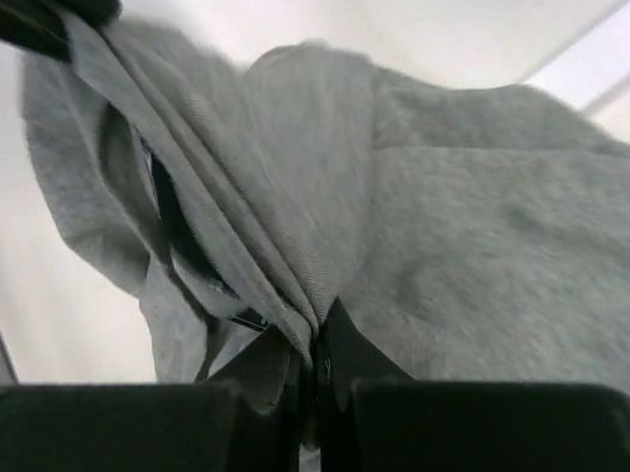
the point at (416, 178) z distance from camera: 22cm
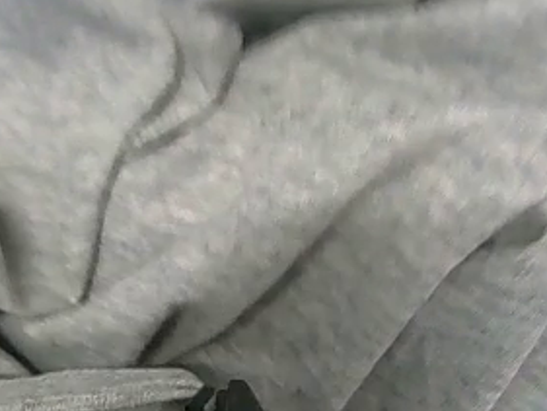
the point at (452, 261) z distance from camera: 15cm
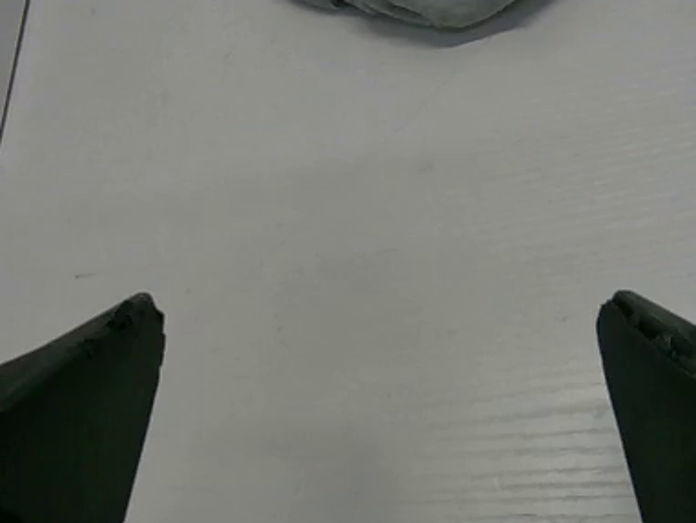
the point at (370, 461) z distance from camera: 24cm
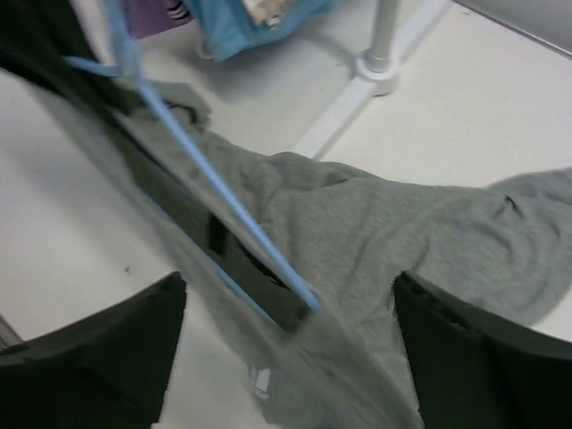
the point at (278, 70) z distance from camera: 50cm
